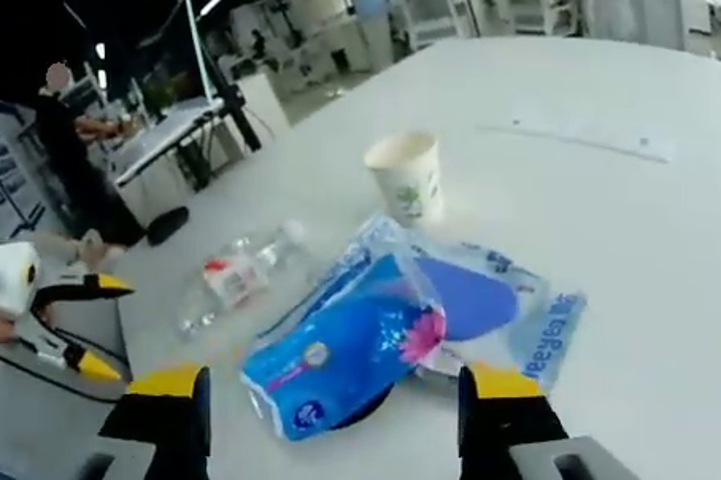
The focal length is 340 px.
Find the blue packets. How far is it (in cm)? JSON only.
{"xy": [348, 340], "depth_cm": 21.8}
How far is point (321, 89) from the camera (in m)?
4.32
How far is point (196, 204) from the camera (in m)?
0.65
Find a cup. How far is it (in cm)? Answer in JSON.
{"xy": [408, 177], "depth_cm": 30.6}
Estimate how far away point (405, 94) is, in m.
0.68
